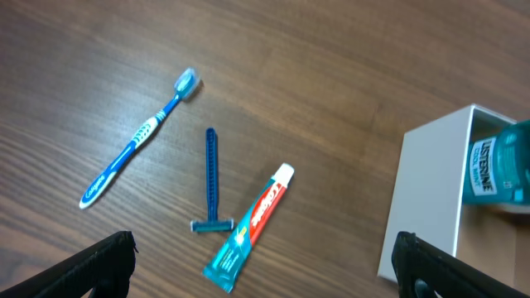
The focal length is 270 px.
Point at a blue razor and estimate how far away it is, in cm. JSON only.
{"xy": [212, 182], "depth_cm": 29.7}
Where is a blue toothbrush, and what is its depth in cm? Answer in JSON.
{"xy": [142, 136], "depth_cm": 29.1}
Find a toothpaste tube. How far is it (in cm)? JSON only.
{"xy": [251, 228], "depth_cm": 28.2}
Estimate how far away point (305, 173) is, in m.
0.324
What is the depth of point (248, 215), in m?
0.286
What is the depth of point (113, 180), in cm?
28.6
